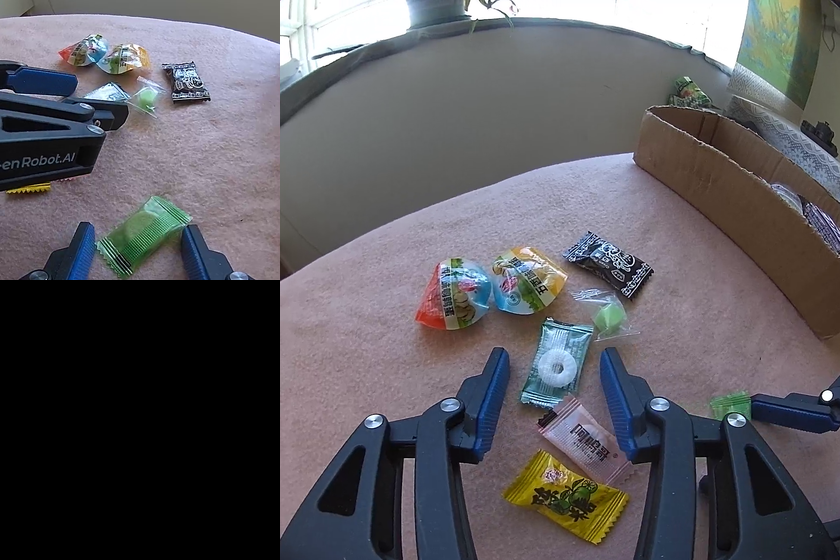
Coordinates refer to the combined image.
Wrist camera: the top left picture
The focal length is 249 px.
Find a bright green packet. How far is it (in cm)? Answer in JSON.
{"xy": [144, 235], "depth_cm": 11.9}
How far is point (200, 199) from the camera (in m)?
0.134
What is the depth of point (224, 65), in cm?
20.2
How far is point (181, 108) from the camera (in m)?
0.172
